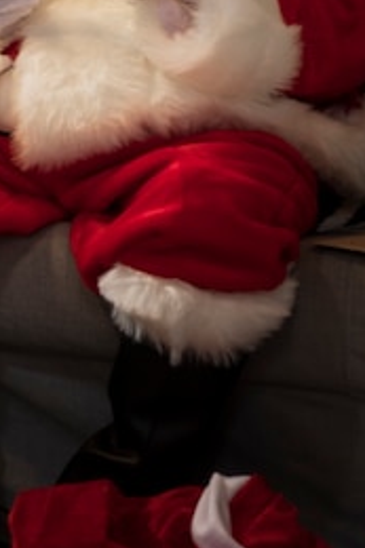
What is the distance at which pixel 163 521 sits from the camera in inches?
81.3

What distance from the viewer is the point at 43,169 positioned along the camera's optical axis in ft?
7.58

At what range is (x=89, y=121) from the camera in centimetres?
226

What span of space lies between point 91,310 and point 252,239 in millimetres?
259

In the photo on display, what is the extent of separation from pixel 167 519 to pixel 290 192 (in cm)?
45

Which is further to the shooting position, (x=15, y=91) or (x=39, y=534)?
(x=15, y=91)

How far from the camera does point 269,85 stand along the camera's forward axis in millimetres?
2295

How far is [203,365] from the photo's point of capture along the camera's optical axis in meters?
2.12

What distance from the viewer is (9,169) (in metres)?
2.35

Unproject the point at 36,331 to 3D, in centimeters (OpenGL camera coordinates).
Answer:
(-19, -7, -229)

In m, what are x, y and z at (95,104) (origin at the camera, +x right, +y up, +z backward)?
(-0.11, 0.22, -2.26)

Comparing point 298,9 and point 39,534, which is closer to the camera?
point 39,534

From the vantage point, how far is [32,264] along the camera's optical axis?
7.50 feet

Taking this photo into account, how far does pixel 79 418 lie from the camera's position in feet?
7.66

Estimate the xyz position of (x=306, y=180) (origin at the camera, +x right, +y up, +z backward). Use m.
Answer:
(0.16, 0.12, -2.31)

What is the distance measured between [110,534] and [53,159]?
53cm

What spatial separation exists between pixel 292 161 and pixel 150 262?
0.29 meters

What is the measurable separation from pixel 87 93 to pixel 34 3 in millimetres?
184

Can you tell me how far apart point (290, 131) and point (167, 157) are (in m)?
0.20

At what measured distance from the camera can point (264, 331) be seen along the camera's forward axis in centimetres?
212
